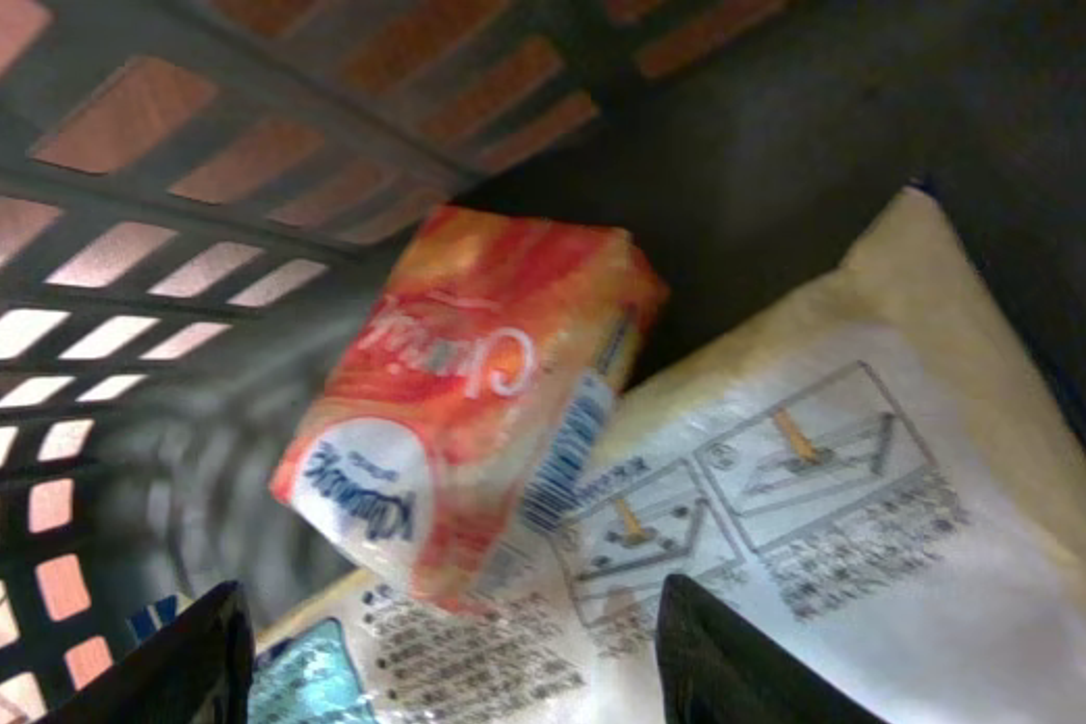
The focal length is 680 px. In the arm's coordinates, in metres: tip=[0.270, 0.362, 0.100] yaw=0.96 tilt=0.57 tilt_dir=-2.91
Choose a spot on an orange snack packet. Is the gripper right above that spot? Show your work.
Orange snack packet: pixel (450, 427)
Going straight down, the gripper lands at: (512, 560)
Offset right in the image ≈ -0.013 m
Offset up in the image ≈ 0.022 m
Image right, in the arm's axes = (cos(yaw), sin(yaw)) = (cos(0.96), sin(0.96)) = (0.574, 0.819)
Image up, in the arm's axes = (-sin(yaw), cos(yaw)) = (-0.819, 0.574)
Move = offset right * image right + offset up * image up = -0.013 * (0.574, 0.819) + 0.022 * (-0.819, 0.574) = (-0.025, 0.002) m
New position = tip + move = (0.270, 0.362) + (-0.025, 0.002) = (0.245, 0.364) m
Distance to move = sqrt((-0.025)^2 + 0.002^2) = 0.025 m
Lined up (within 0.02 m)? 0.025 >= 0.02, so no
